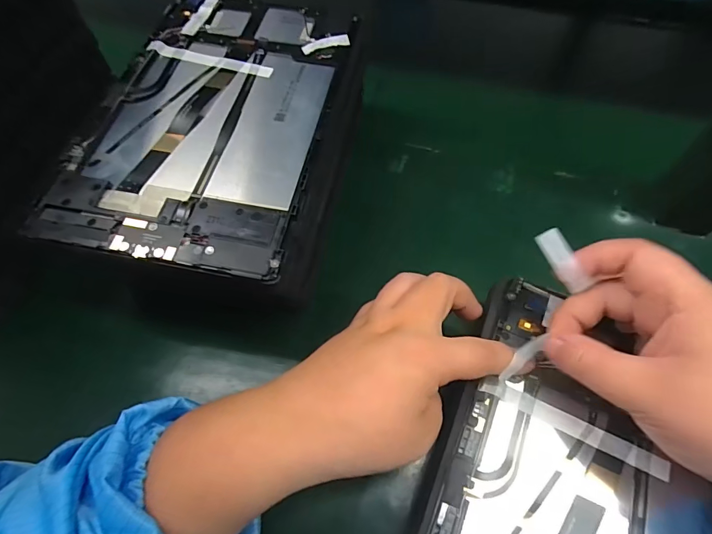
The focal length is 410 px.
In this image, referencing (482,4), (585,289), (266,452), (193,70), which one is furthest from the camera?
(482,4)

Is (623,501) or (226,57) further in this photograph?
(226,57)

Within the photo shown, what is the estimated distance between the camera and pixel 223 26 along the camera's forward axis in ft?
1.016

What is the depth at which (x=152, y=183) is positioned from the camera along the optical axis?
232 mm

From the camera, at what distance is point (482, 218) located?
34.2 centimetres

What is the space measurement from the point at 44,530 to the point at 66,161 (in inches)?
7.46

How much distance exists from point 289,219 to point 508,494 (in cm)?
18.0

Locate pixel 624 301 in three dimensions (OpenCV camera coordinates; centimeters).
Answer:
(13.0, 1.7, 20.0)

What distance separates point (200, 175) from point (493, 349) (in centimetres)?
19.3

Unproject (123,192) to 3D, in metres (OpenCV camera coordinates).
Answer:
(-0.136, -0.044, 0.234)

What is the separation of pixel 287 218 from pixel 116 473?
141 mm

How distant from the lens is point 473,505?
0.654 ft

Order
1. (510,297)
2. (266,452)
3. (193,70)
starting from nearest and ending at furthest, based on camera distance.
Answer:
(266,452), (510,297), (193,70)

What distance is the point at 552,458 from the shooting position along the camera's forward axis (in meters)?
0.211

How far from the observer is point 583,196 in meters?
0.350

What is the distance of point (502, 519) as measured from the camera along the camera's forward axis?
0.198 metres

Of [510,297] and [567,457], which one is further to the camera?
[510,297]

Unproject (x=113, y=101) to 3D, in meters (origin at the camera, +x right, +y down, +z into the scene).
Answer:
(-0.162, -0.111, 0.267)

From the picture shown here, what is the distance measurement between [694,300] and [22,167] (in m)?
0.436

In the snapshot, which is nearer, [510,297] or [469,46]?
[510,297]

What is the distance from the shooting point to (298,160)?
0.244 meters

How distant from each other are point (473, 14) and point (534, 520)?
0.644 m

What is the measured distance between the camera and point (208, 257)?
214mm
